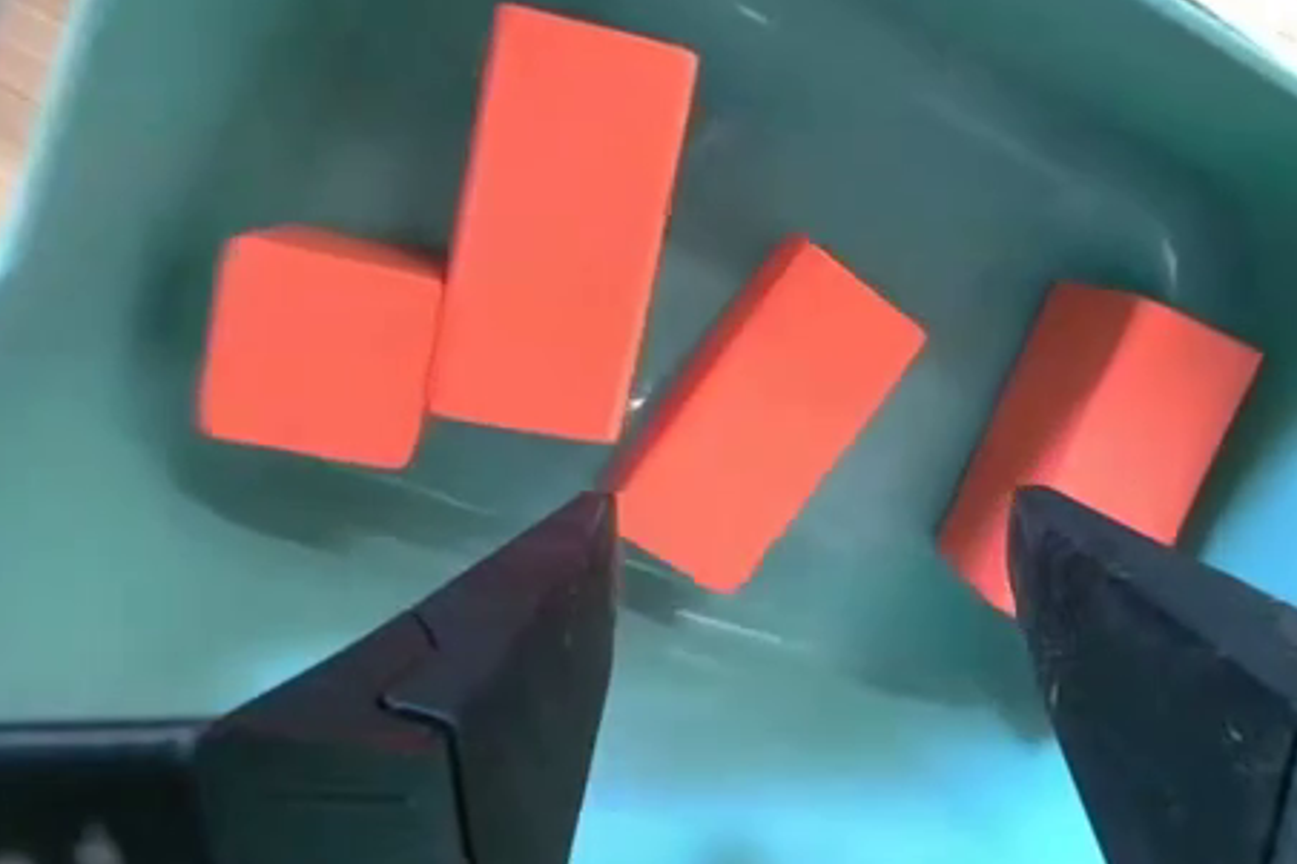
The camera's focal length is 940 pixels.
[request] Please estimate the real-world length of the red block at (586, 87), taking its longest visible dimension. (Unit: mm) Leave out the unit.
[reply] 60
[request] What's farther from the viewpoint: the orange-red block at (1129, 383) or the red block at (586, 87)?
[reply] orange-red block
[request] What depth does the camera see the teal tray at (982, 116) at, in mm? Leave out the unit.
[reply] 179
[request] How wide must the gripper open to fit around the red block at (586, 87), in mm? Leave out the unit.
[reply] 29
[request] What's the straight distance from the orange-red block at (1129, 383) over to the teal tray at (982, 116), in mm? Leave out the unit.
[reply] 58
